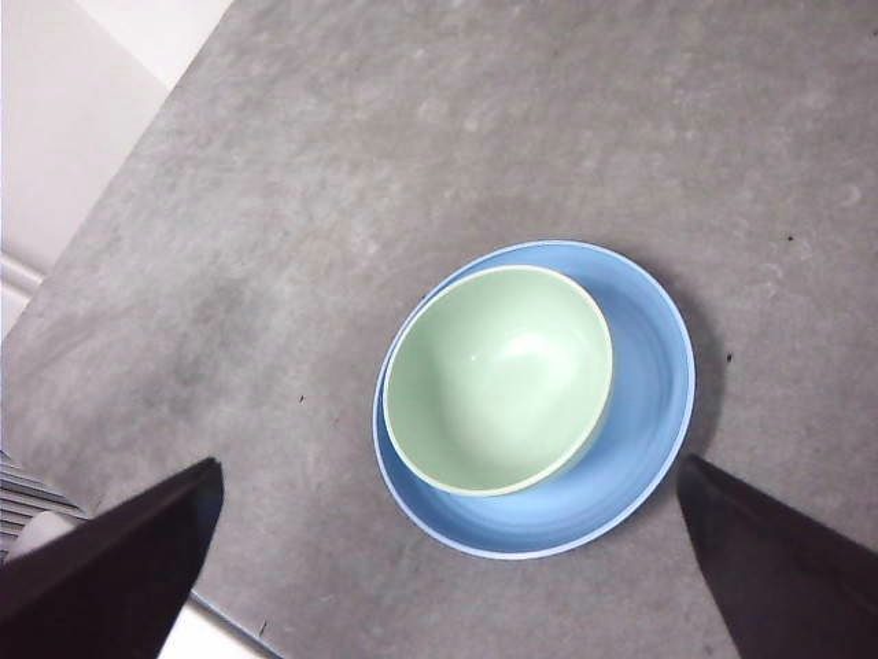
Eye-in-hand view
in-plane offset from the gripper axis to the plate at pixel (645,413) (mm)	109 right; 98 down
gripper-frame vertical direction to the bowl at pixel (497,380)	down
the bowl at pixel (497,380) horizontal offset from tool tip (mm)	30 right
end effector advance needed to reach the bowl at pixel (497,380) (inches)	10.0
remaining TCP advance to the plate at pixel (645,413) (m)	0.201
